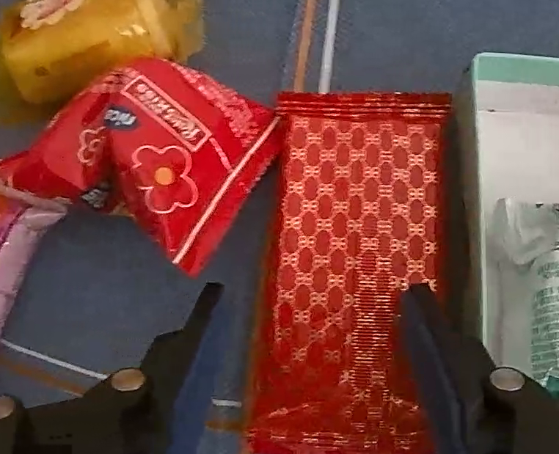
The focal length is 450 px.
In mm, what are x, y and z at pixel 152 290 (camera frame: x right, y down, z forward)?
(-44, 23, 151)

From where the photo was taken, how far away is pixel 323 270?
13.5 centimetres

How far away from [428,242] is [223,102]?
0.252 feet

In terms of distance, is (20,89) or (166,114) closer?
(166,114)

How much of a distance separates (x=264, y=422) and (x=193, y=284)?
0.051 metres

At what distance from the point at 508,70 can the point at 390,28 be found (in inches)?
2.20

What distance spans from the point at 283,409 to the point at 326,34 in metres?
0.137

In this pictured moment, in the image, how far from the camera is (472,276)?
0.118 m

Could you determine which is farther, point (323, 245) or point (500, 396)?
point (323, 245)

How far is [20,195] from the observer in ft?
0.466

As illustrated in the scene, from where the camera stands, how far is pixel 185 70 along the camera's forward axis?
133mm

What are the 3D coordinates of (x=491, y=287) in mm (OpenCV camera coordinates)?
(65, 20, 128)

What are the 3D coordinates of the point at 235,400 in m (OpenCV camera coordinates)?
(-0.015, 0.056, 0.137)

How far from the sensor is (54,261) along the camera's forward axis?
0.519ft

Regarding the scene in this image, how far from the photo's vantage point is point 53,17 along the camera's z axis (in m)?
0.137

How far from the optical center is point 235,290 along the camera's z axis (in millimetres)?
146

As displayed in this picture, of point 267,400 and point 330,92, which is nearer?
point 267,400

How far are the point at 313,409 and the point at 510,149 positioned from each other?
10.8cm

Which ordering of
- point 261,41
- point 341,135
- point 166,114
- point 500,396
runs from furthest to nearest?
point 261,41, point 341,135, point 166,114, point 500,396

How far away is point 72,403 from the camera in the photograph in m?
0.076

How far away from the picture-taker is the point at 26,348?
0.494 feet

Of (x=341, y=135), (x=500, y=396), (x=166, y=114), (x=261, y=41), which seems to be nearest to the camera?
(x=500, y=396)
